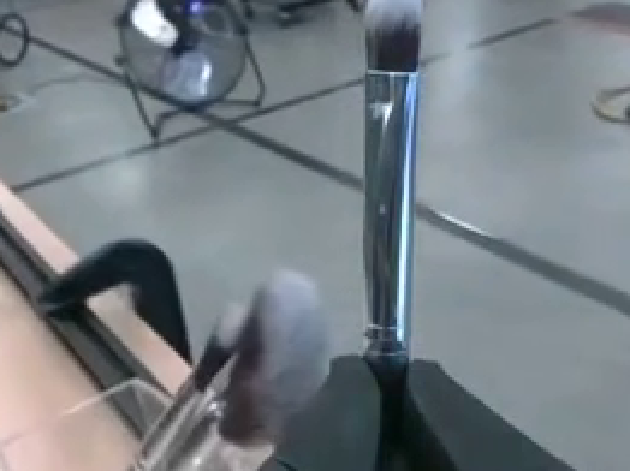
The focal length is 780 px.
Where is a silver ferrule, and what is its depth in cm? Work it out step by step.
Pixel: (388, 85)
Endpoints: (387, 356), (392, 73)
Span in the image = √((392 - 387)² + (356 - 73)²) = 283 px
Physical span ≈ 3.8 cm
Distance from the camera = focal length · physical span / span in the image = 780 · 3.8 / 283 = 10.5 cm
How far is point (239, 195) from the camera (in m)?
2.608
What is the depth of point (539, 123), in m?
2.933
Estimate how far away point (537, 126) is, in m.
2.912
